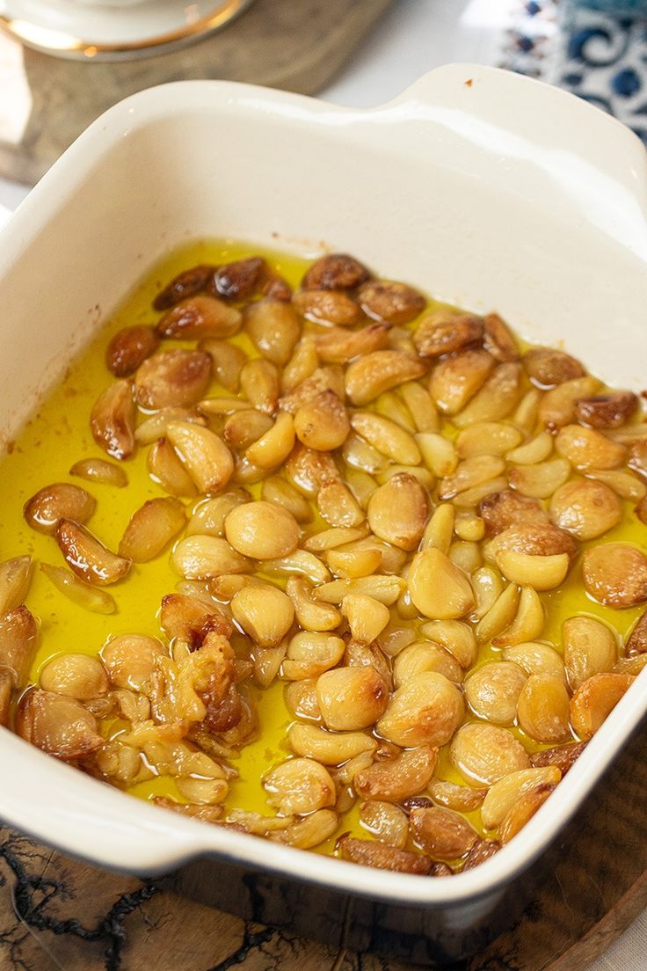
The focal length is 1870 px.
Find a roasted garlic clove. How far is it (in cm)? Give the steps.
Pixel: (57, 726)
Opposite edges: (18, 703), (98, 748)
Size in the image = sqrt((98 - 18)^2 + (748 - 703)^2) = 92 px
True size ≈ 2.5 cm
Distance from the camera = focal length * true size / size in the image = 1870 * 2.5 / 92 = 50.8 cm
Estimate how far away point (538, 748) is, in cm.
52.3
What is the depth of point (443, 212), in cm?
60.4
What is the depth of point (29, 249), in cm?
56.6
